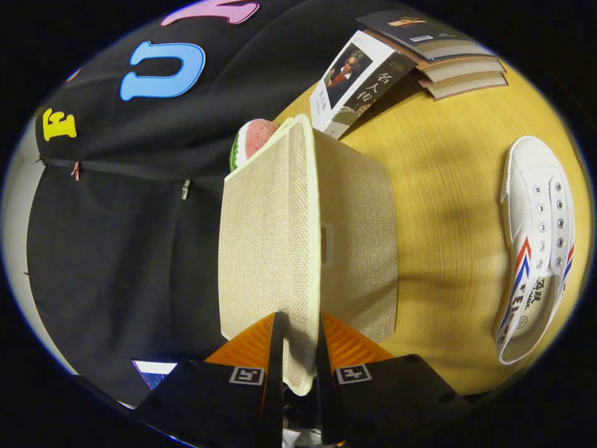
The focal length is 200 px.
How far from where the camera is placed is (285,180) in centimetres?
16.5

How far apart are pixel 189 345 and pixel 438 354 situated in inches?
42.13

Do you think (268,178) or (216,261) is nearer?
(268,178)

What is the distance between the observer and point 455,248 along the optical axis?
0.194 metres

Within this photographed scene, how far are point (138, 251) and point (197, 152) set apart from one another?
0.606m

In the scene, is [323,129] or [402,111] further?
[323,129]

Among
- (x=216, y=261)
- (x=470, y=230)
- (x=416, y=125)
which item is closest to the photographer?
(x=470, y=230)

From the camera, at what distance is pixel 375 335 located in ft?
0.644

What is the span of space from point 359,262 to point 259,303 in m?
0.105

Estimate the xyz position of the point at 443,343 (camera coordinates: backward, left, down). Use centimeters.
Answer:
(-17.6, -19.8, 18.3)

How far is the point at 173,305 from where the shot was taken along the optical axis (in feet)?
2.569

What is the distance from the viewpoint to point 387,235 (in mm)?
237

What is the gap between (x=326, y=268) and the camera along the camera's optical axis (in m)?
0.158

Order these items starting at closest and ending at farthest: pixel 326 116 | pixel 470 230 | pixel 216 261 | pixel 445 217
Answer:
pixel 470 230 < pixel 445 217 < pixel 326 116 < pixel 216 261

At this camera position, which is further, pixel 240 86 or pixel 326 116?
pixel 240 86

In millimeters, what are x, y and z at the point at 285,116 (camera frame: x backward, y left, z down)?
(-584, 43, -405)

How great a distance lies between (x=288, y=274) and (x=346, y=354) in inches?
3.00

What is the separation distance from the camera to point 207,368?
6.0 cm

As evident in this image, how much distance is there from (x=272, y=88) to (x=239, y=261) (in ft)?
2.154

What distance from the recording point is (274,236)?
0.544 feet

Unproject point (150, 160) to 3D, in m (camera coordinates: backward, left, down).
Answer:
(-0.769, 0.730, -0.371)

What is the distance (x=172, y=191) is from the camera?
0.918 meters

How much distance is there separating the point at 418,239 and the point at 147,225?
3.519 ft
